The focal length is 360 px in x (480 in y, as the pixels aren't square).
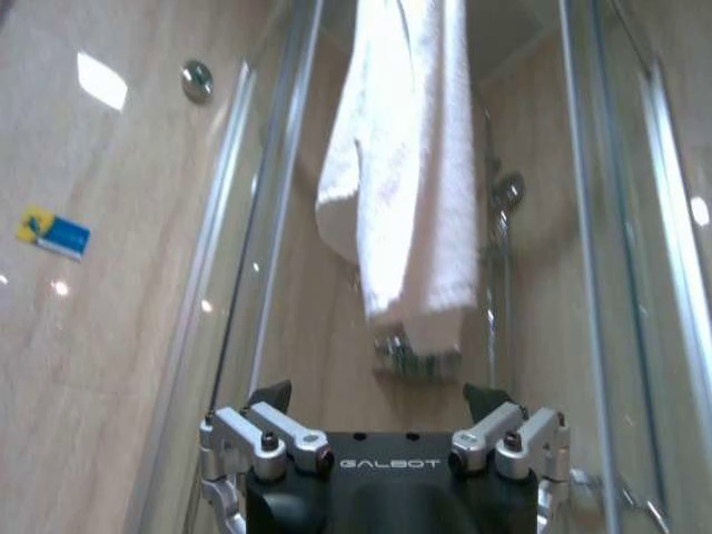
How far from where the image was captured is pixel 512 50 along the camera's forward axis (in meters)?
1.370

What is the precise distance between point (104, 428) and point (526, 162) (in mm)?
1328

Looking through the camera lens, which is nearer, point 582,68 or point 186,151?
point 582,68

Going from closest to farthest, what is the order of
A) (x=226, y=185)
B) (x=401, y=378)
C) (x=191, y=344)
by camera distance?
(x=191, y=344) → (x=226, y=185) → (x=401, y=378)

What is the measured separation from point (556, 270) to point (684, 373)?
0.356 m

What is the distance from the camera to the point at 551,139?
1.185m

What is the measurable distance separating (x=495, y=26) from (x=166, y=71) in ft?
3.734

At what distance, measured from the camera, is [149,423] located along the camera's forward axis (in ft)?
2.696

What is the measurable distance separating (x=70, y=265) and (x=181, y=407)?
0.343 m

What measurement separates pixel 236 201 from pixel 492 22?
1.050 m

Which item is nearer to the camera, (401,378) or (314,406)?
(314,406)

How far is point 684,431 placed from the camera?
2.196 feet

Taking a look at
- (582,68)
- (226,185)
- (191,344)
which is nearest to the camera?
(582,68)

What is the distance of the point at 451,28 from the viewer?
39.6cm

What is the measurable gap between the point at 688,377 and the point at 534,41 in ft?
3.368

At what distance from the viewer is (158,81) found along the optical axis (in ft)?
3.294

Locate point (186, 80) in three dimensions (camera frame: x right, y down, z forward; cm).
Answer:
(-50.9, -42.8, 104.9)

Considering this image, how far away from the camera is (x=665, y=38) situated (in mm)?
982

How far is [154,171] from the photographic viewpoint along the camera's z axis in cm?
94.0

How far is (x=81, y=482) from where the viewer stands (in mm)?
736

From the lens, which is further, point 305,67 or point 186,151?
point 186,151

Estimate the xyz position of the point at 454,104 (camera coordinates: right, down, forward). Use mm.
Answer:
(99, -133, 373)

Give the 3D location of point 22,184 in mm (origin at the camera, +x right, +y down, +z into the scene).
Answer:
(-739, -149, 782)
